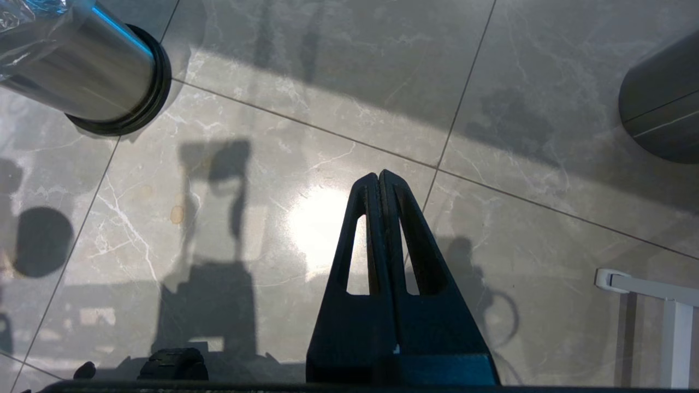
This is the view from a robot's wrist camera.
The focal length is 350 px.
In three-dimensional space, how far apart are point (62, 226) and point (466, 220)? (in inches) 29.9 inches
How much distance separates the camera from point (136, 195)? (in inches) 25.8 inches
Give the depth of point (62, 226) relative to the camera. (in inches) 25.9 inches
How far away from the viewer does point (278, 216) sit? (in inches) 25.0 inches
Depth of point (343, 42) from the viewer? (in inches) 26.0 inches
Please tell me the depth of point (95, 333) as seen from the camera. (in inches) 24.8 inches
What's the distance from my viewpoint to point (647, 135)? (in inches) 23.1 inches
How far from the camera would you say point (466, 220) is? (in inches) 24.1 inches
